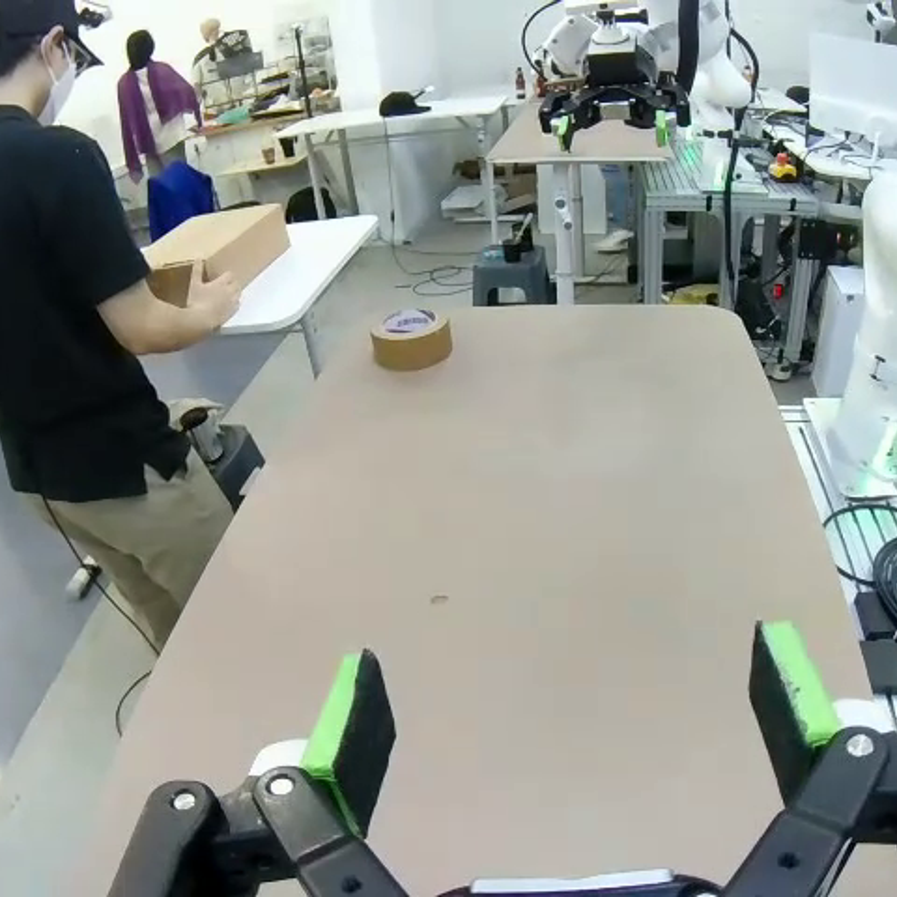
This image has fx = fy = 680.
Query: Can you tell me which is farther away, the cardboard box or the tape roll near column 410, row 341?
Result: the cardboard box
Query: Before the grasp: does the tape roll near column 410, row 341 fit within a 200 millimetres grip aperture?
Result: yes
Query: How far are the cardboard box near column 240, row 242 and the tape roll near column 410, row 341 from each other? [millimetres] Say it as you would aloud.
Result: six hundred ten millimetres
